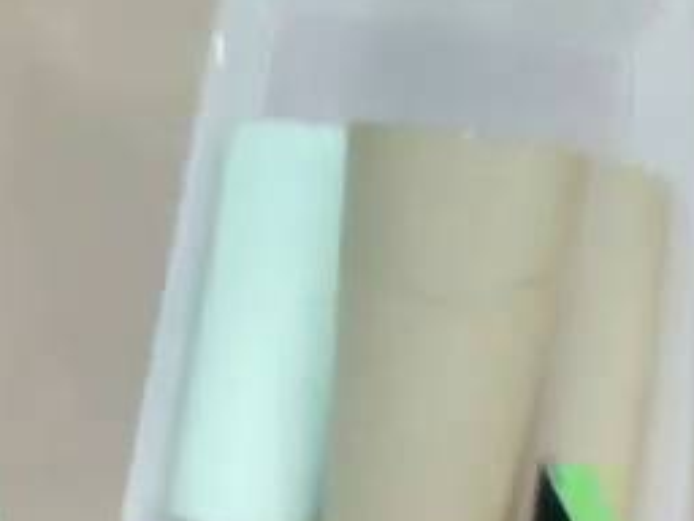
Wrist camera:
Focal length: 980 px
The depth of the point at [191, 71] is 525 mm.
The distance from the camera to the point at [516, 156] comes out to 304 mm.
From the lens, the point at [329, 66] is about 530 mm away.
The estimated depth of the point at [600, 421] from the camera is 372 mm.
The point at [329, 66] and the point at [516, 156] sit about 246 mm from each other.
